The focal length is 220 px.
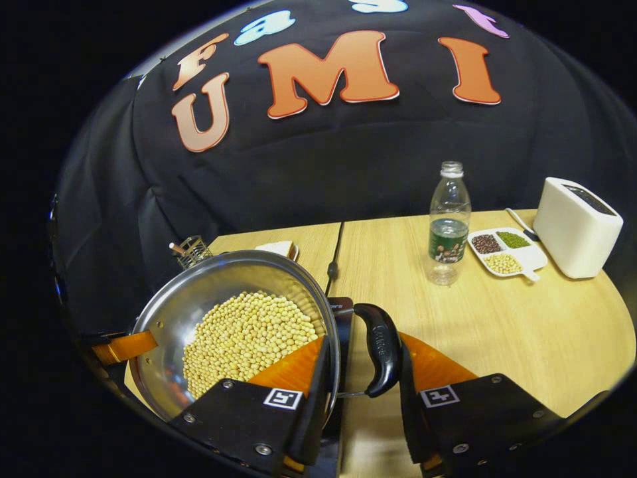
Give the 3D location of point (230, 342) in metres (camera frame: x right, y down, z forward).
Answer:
(-0.102, 0.125, 0.192)

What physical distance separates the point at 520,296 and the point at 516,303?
0.022m

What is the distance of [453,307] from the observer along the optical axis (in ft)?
0.891

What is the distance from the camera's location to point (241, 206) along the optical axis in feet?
2.469

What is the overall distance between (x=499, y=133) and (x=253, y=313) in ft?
2.495

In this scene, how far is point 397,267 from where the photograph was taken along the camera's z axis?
39.0 cm

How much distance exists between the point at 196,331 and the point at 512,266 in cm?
52.6

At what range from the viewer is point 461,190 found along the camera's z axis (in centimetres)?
23.3

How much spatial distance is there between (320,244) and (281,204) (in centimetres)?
26.6

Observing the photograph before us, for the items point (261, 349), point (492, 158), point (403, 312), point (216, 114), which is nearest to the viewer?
point (261, 349)

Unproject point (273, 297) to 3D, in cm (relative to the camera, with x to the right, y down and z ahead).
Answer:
(-5.3, 7.3, 22.9)

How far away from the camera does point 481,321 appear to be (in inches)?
8.91

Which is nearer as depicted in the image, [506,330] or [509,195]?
[506,330]

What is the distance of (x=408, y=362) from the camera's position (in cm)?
8.3

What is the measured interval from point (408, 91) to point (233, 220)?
2.570 ft

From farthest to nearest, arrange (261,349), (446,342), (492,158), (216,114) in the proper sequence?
1. (216,114)
2. (492,158)
3. (446,342)
4. (261,349)

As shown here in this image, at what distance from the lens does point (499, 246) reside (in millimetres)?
320

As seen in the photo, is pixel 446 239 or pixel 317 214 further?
pixel 317 214

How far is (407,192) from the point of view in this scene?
0.583m

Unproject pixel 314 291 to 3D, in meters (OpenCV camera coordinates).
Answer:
(-0.004, 0.043, 0.153)

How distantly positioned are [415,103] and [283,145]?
0.400m

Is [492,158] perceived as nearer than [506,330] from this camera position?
No

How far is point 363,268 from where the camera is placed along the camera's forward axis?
416mm
